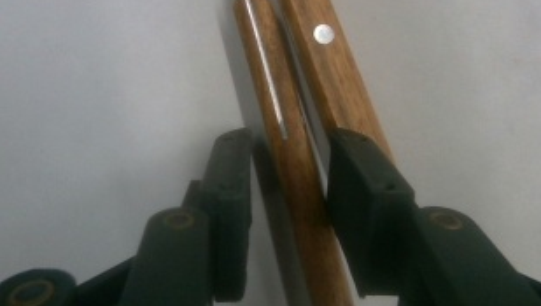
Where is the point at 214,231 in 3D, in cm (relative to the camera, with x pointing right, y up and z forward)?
(-1.0, -1.4, 6.9)

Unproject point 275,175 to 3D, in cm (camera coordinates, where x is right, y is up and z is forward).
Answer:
(0.1, -0.7, 11.5)

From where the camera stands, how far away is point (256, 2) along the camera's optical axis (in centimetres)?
10.9

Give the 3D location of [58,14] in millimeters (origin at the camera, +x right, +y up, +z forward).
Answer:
(-59, 38, 101)

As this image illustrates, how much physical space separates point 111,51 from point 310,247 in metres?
0.076

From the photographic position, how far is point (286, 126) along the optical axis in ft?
0.353

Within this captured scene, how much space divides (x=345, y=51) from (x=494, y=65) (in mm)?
62

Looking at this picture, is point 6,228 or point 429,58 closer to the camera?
point 6,228

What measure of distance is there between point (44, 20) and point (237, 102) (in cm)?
5.8

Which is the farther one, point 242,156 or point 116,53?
point 116,53

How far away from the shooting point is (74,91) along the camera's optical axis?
10.2 centimetres

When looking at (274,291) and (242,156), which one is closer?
(242,156)

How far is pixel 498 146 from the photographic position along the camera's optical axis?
0.435 feet

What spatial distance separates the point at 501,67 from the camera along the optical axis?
134mm

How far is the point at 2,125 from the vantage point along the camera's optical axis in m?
0.098

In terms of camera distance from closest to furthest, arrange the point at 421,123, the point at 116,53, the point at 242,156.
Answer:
the point at 242,156, the point at 116,53, the point at 421,123

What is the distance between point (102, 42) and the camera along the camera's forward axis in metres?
0.104

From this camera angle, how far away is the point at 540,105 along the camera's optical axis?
0.137 meters

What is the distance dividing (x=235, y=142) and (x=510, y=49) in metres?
0.108

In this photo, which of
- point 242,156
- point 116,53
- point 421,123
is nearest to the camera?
point 242,156

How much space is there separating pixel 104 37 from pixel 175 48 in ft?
0.066

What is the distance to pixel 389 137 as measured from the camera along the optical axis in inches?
4.86

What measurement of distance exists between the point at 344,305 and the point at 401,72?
0.075 meters
